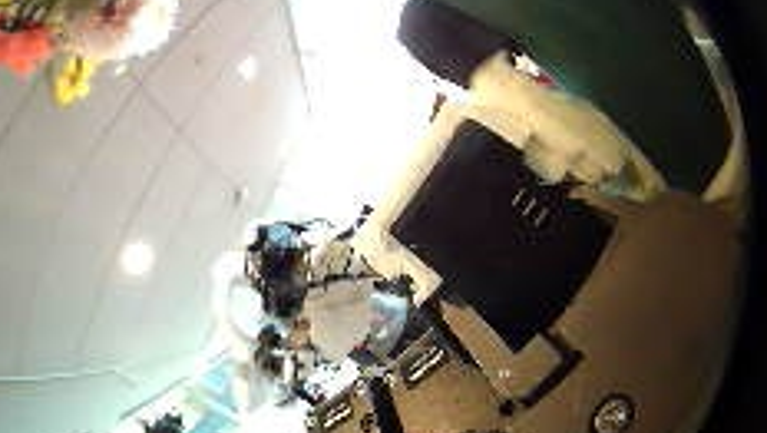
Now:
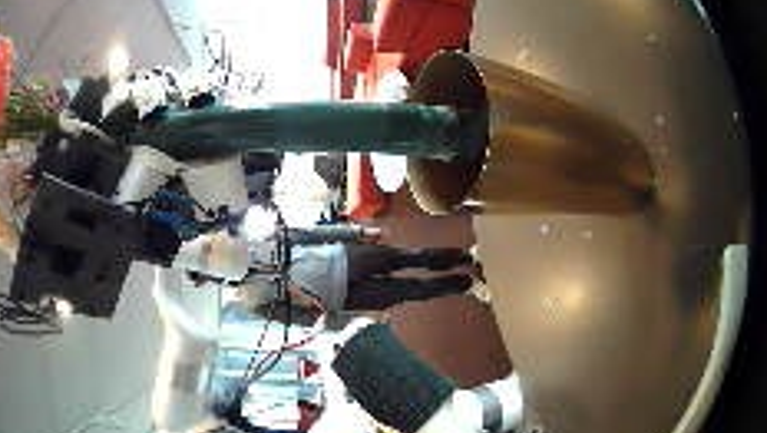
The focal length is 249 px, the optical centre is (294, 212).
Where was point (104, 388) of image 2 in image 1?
[134, 343]
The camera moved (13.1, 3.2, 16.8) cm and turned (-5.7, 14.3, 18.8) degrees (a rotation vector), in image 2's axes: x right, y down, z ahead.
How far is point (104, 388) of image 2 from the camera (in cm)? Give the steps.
In image 1: (134, 343)
Lens distortion: too large to triangulate
Depth by eye ≈ 141.8 cm
